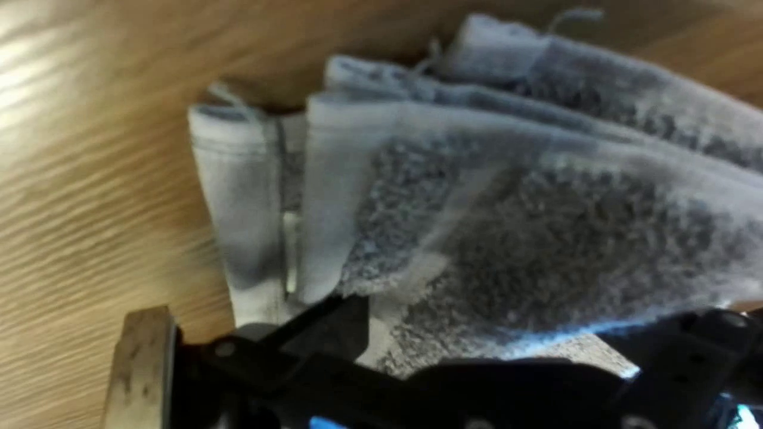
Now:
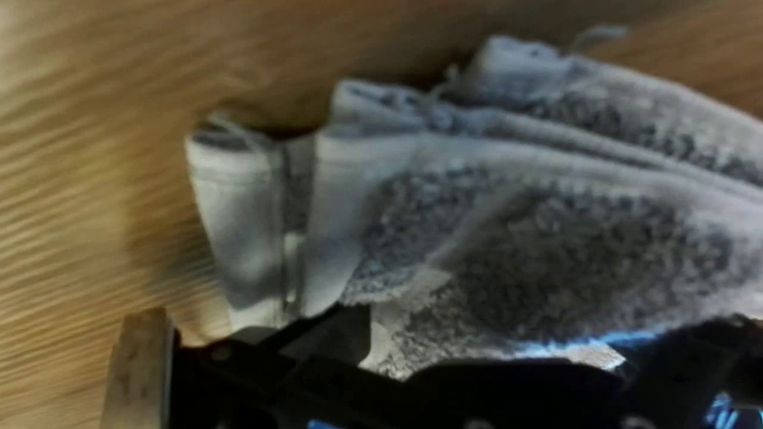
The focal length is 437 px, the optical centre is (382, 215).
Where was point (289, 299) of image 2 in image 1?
moved
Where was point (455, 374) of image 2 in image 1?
on the gripper
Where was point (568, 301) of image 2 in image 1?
moved
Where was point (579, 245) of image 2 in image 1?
moved
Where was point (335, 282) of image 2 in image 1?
moved
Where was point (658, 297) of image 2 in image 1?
moved
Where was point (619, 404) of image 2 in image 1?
on the gripper
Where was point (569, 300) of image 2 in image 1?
moved
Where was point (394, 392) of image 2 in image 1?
on the gripper
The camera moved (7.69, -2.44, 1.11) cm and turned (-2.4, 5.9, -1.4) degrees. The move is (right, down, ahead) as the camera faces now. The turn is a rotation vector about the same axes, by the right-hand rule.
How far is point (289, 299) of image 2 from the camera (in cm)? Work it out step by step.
Match in image 1: it moved, so can't triangulate
Estimated depth ≈ 12.1 cm
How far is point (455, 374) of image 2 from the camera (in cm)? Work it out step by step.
Match in image 1: it moves with the camera, so can't triangulate
Estimated depth ≈ 7.9 cm
